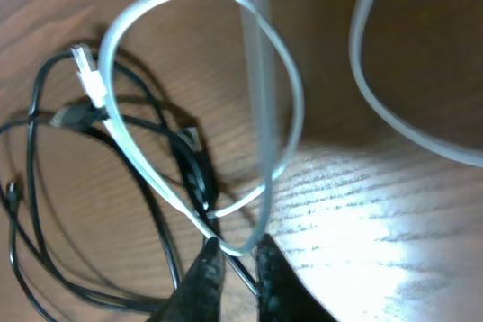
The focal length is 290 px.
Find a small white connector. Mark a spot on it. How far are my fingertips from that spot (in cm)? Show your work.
Where the fingertips would meet: at (231, 267), depth: about 9.5 cm
Small white connector: at (89, 76), depth: about 15.5 cm
Ahead = object depth - fingertip depth = 15.5 - 9.5 = 6.0 cm
Right of the fingertips: about -7.6 cm
Down from the fingertips: about -8.0 cm
Straight-line distance = sqrt(ahead^2 + right^2 + down^2) = sqrt(6.0^2 + (-7.6)^2 + (-8.0)^2) = 12.6 cm
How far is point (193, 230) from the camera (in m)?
0.168
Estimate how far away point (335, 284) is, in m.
0.142
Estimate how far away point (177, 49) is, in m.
0.140
